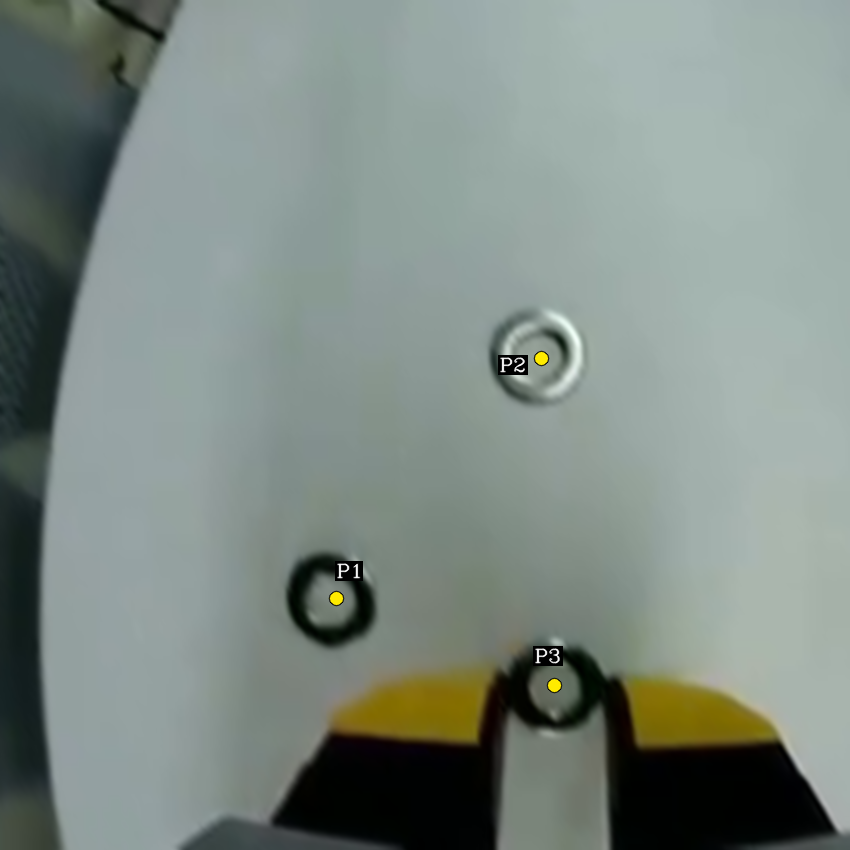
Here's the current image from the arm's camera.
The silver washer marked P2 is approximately 1.9 cm in width.
